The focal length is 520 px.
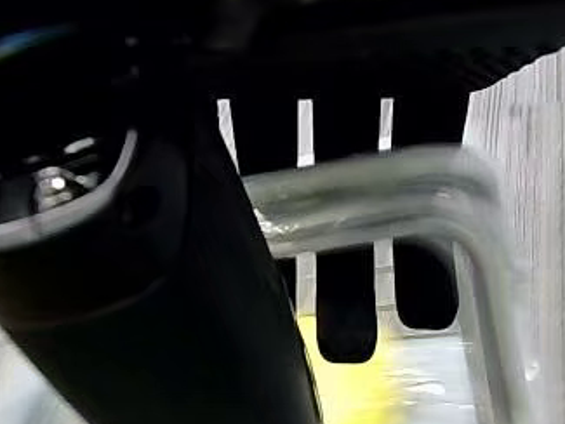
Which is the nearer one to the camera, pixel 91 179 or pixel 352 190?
pixel 91 179

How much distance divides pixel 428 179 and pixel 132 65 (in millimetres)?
65

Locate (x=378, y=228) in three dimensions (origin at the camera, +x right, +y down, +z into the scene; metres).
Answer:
(0.020, 0.004, 0.108)

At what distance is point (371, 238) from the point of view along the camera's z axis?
4.28 inches

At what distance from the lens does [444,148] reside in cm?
10.3

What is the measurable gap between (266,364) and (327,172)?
0.043m

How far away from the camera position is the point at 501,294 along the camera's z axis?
5.13 inches

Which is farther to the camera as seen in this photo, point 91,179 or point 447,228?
point 447,228

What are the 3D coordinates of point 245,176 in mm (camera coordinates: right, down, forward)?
(-7, -7, 110)

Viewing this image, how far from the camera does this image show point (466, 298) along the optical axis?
0.401 feet

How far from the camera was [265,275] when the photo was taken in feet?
0.250

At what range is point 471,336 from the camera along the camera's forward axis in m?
0.143

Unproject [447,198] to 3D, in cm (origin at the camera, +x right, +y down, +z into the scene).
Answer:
(3.4, -0.3, 10.7)

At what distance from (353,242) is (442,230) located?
1.9cm

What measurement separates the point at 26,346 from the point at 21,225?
0.064 ft

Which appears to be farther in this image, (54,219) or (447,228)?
(447,228)

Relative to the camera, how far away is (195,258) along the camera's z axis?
65 millimetres

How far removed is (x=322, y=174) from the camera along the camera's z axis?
0.348 ft

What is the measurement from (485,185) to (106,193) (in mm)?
83

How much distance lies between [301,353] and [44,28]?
0.060 m

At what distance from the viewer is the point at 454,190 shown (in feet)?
0.351
